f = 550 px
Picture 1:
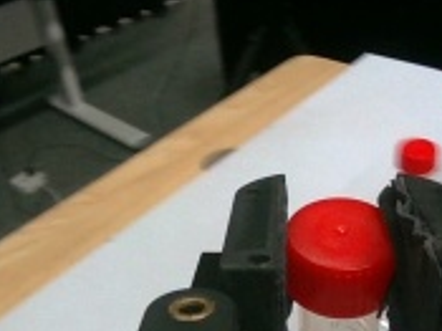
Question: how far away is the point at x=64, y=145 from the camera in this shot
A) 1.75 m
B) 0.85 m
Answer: A

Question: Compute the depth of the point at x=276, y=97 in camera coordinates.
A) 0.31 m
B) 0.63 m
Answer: B

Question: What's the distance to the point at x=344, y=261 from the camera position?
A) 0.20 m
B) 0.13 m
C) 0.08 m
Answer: C

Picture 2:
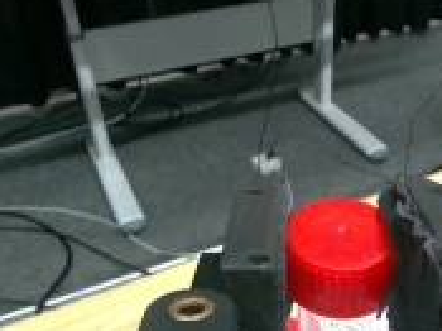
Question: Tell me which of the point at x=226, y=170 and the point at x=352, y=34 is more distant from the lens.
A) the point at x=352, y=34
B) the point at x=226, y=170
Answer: A

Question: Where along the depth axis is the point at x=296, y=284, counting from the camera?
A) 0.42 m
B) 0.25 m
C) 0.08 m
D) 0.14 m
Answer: C

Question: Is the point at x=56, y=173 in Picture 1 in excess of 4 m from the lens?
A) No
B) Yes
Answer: A

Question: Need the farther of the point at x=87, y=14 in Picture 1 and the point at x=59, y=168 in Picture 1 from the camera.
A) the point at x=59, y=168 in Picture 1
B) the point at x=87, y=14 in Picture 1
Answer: B

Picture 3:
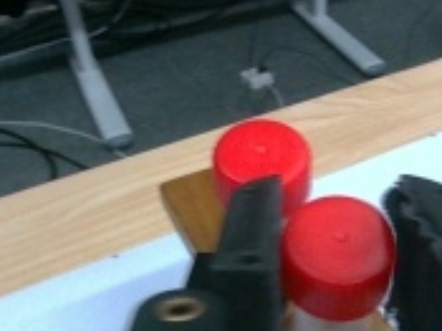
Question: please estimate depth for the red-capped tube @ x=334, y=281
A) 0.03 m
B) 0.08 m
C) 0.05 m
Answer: B

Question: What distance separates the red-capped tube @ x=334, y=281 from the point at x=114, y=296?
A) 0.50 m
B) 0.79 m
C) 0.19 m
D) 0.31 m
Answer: C

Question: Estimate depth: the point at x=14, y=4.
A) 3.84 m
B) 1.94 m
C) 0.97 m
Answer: B

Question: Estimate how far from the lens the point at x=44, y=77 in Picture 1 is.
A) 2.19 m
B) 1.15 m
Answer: A

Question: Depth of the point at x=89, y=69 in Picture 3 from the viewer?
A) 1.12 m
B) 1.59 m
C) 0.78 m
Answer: B

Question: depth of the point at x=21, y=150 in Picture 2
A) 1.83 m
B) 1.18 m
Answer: A

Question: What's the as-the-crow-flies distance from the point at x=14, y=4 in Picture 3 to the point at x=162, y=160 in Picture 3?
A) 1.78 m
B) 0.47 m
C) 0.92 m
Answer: A

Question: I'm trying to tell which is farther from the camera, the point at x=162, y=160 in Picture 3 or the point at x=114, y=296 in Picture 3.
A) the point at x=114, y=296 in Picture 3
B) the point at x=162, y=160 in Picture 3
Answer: B

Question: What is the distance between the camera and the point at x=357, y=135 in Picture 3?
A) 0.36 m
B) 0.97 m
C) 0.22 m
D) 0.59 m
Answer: A

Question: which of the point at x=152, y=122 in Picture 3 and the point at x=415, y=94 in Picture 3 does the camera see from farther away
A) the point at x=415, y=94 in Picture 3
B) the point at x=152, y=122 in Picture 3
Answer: B

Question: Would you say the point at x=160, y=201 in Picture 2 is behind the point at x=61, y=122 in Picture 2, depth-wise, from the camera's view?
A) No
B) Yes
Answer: A

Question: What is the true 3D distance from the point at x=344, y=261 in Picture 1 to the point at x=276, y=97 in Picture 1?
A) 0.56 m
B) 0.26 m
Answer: A

